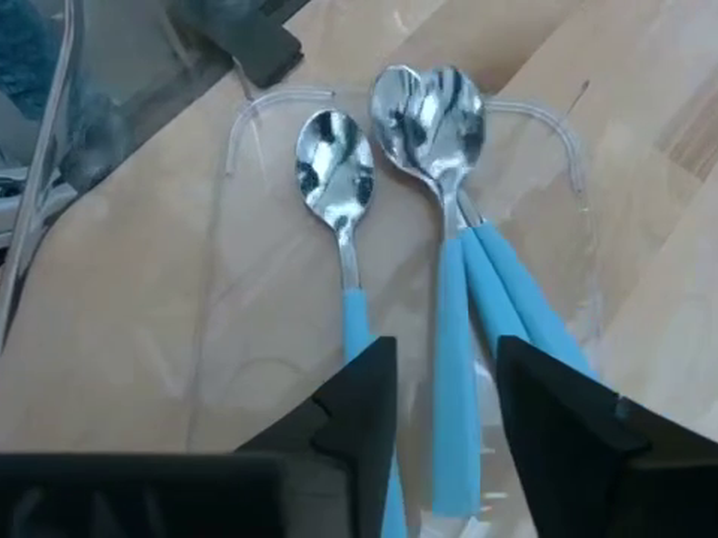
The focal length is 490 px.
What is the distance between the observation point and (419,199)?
0.619 ft

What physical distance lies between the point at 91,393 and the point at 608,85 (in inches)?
9.54

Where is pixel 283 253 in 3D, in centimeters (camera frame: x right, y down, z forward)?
(-2.8, -0.6, 18.6)

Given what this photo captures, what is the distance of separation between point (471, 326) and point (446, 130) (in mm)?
68

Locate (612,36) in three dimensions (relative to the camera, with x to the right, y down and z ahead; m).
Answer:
(0.119, -0.110, 0.217)

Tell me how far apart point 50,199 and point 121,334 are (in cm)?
6.0

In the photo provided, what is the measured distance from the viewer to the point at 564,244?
18.7 centimetres

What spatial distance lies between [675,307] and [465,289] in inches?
3.65

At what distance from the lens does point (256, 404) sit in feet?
0.557

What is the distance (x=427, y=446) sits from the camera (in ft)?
0.532

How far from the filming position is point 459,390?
0.138 meters

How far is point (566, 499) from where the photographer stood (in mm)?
68

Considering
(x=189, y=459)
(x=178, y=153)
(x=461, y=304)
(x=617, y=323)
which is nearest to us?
(x=189, y=459)

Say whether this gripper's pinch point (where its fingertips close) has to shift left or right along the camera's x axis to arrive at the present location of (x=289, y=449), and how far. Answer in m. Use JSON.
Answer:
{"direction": "left", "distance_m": 0.028}

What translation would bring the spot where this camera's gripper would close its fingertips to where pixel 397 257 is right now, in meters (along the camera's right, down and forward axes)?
(-0.005, -0.024, 0.076)

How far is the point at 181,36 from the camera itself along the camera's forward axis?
213 millimetres

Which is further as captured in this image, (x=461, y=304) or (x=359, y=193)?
(x=359, y=193)

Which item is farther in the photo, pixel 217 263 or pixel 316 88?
pixel 316 88

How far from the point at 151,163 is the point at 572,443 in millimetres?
185

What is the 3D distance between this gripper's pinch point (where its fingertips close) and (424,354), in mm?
66

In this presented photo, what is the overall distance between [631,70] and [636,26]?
0.089ft

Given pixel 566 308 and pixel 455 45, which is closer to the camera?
pixel 566 308

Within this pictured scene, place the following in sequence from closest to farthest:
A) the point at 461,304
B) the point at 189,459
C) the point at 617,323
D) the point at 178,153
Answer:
the point at 189,459, the point at 461,304, the point at 617,323, the point at 178,153

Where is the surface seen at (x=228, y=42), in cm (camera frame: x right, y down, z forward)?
(-5.5, -9.6, 20.9)

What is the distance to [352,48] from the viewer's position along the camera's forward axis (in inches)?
8.45

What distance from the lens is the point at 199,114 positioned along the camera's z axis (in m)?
0.204

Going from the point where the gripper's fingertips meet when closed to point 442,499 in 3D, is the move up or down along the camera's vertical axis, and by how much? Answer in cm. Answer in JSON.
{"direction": "down", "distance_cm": 4.1}
